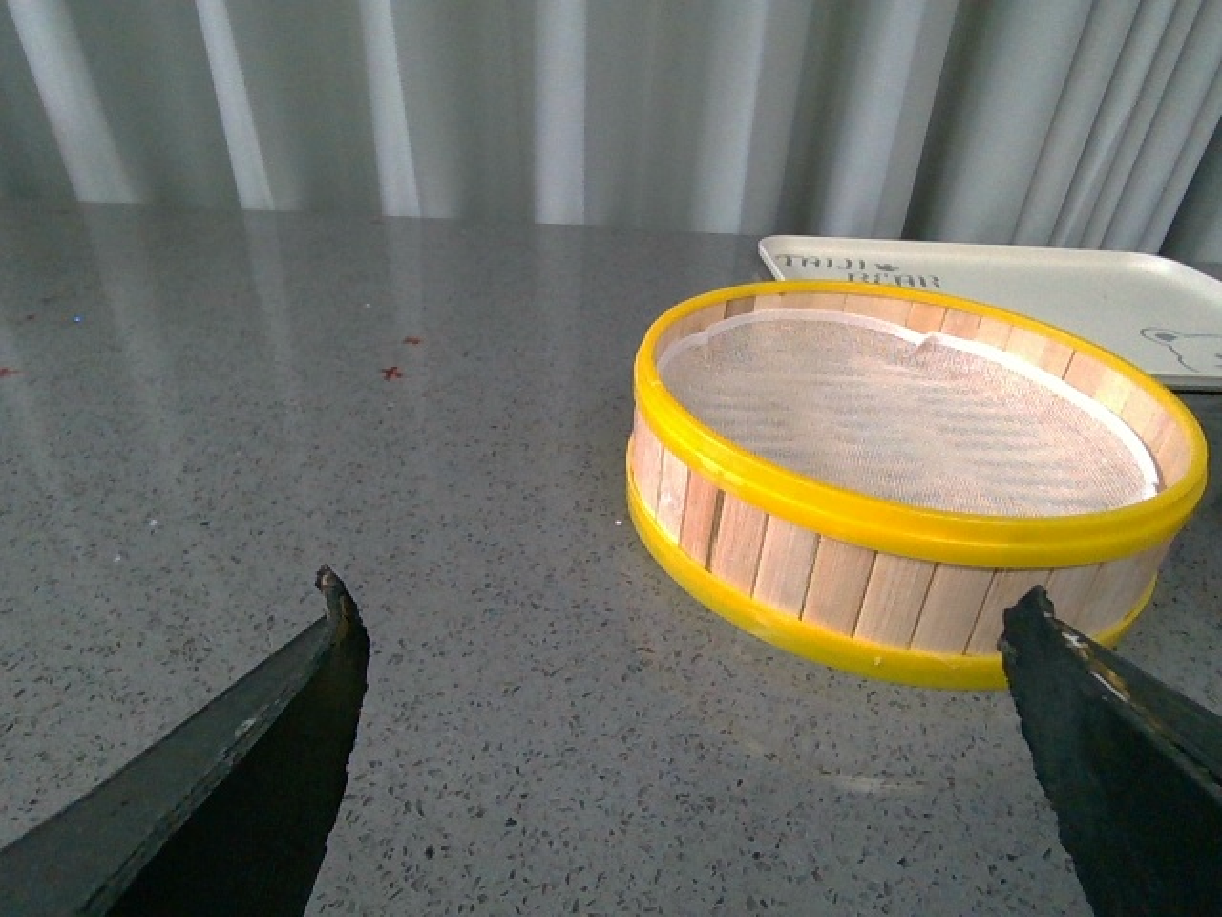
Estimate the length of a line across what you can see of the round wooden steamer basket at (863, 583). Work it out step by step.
True size ≈ 18.7 cm
Edges: (635, 417), (1165, 550)
Size in pixels = √((1165 − 635)² + (550 − 417)²) = 546 px
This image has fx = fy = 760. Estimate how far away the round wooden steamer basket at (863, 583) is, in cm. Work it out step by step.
Depth = focal length × true size ÷ size in pixels = 760 × 18.7 ÷ 546 = 26.0 cm
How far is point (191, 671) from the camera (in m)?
0.246
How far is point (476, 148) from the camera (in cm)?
71.4
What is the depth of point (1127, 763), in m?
0.079
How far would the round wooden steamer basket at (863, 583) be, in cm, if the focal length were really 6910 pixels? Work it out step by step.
Depth = focal length × true size ÷ size in pixels = 6910 × 18.7 ÷ 546 = 236.7 cm
